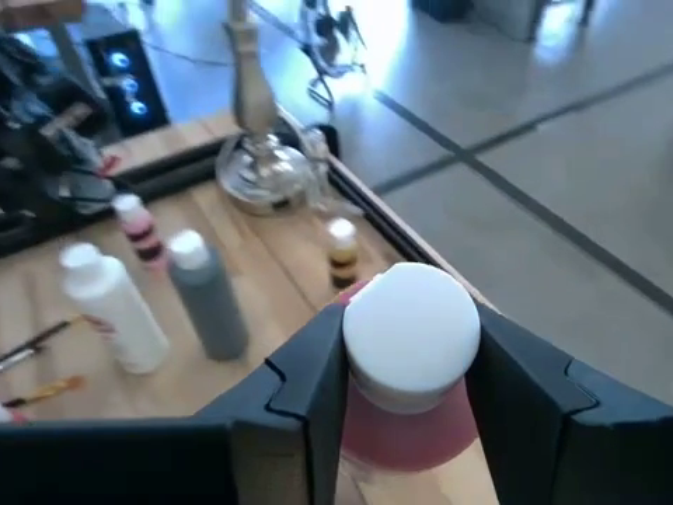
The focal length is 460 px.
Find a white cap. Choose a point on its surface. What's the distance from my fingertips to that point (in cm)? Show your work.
Where the fingertips would meet: pixel (415, 326), depth ≈ 10.9 cm
White cap: pixel (191, 254), depth ≈ 38.9 cm
Ahead = object depth - fingertip depth = 38.9 - 10.9 = 28.0 cm
Right of the fingertips ≈ -16.5 cm
Down from the fingertips ≈ -1.3 cm
Straight-line distance = √(ahead² + right² + down²) = √(28.0² + (-16.5)² + (-1.3)²) = 32.5 cm
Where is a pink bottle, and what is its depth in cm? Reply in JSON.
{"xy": [138, 222], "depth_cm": 53.1}
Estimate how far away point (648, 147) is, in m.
2.25
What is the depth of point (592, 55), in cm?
295.1
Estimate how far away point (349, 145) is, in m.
2.27
